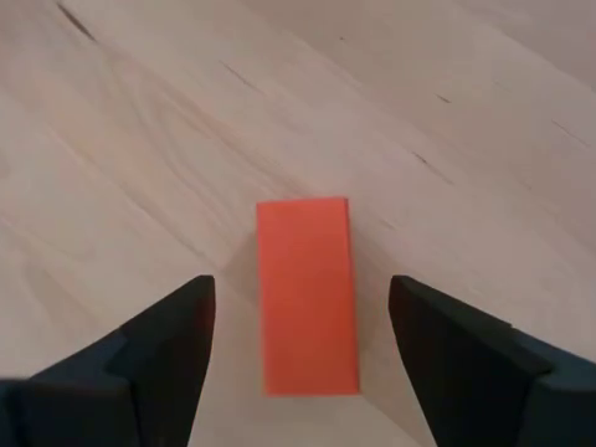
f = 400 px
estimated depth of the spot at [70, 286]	16 cm
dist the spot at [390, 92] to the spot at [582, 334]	11 cm
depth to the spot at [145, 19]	17 cm
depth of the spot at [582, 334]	15 cm
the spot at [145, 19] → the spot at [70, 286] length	12 cm
